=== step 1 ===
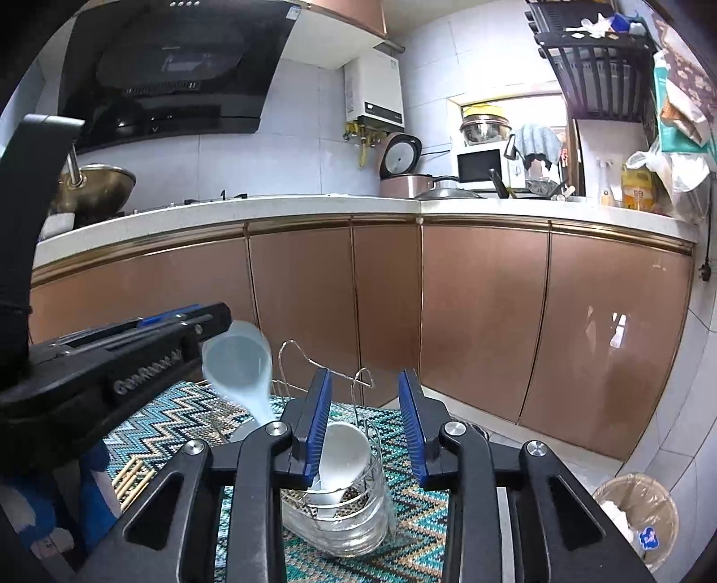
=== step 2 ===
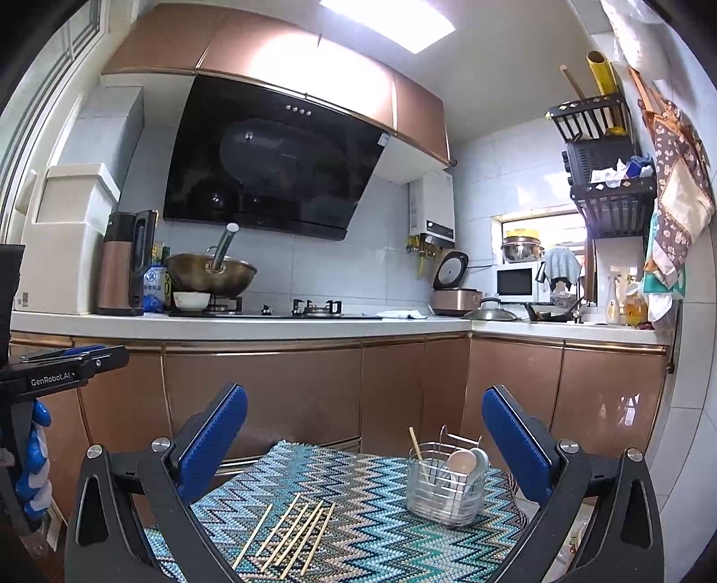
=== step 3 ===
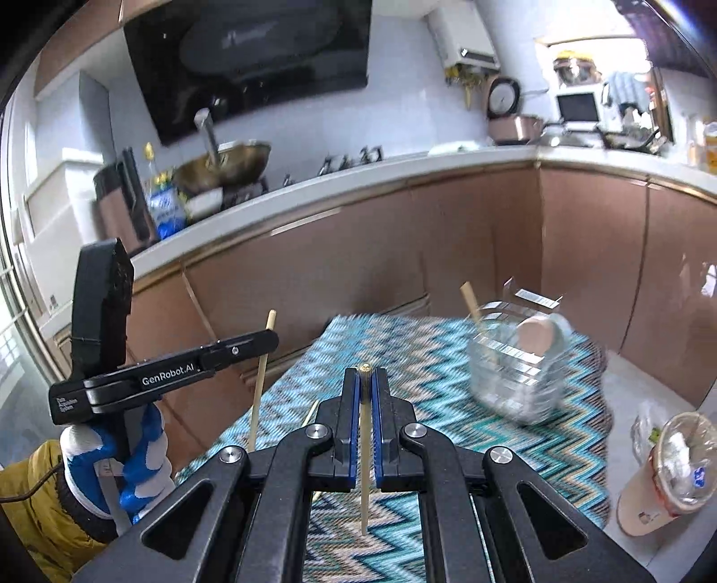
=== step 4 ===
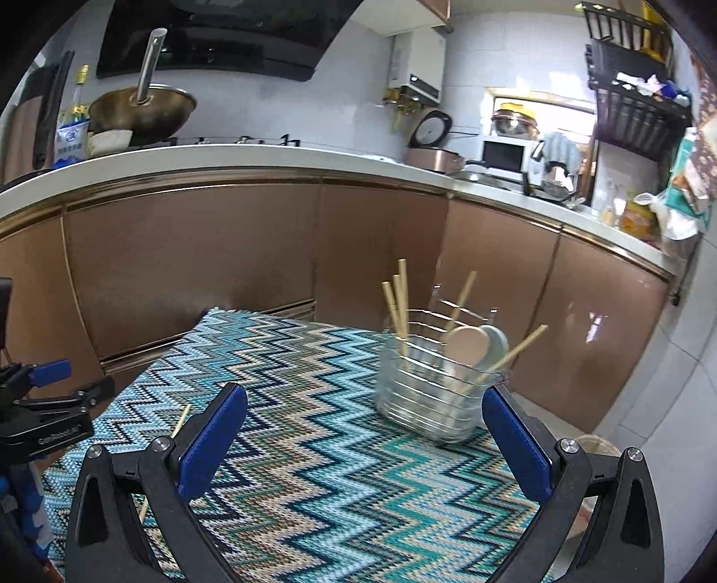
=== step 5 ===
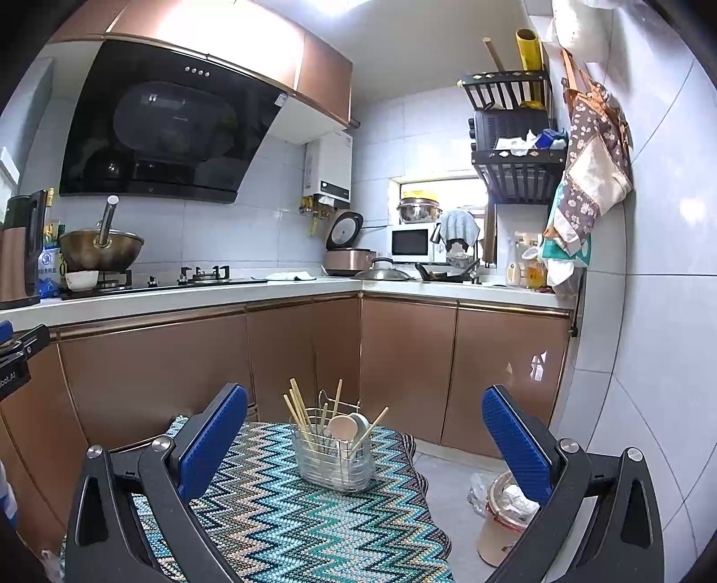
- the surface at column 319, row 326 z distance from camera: 1055 mm
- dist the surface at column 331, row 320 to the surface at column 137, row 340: 742 mm
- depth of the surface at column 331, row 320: 1110 mm
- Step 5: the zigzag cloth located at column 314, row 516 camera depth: 352 mm
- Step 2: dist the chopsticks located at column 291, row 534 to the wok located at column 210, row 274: 683 mm
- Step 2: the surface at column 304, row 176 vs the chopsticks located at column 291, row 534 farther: the surface at column 304, row 176
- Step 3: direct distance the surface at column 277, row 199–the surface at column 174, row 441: 776 mm
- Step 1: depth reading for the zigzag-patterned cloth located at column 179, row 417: 348 mm
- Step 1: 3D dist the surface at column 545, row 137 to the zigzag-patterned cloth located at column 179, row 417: 1371 mm
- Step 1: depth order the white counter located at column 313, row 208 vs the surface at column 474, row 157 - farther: the surface at column 474, row 157
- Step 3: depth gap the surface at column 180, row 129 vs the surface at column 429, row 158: 98 mm
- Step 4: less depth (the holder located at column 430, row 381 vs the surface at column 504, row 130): the holder located at column 430, row 381
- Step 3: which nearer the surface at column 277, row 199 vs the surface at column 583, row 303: the surface at column 277, row 199
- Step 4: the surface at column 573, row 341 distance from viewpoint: 752 mm
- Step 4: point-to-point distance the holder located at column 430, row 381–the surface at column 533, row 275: 756 mm
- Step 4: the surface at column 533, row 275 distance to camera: 823 mm
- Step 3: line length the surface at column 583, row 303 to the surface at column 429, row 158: 799 mm
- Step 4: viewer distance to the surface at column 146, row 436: 238 mm
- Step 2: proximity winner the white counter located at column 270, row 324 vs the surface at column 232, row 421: the surface at column 232, row 421
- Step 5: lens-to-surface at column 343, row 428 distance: 434 mm
